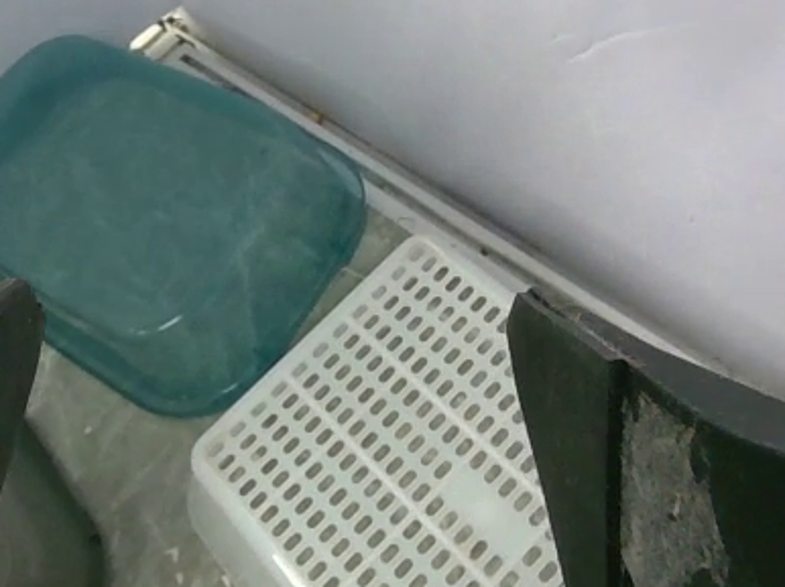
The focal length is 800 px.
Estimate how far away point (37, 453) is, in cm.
56.1
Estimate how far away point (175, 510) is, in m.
0.532
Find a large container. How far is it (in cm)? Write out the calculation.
Pixel: (177, 226)
Edges: (49, 341), (222, 90)
Span in the image = √((222 - 49)² + (341 - 90)²) = 305 px
Actual span ≈ 25.0 cm
Distance from the camera = focal length · actual span / span in the image = 800 · 25.0 / 305 = 65.6 cm
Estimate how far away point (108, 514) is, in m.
0.543
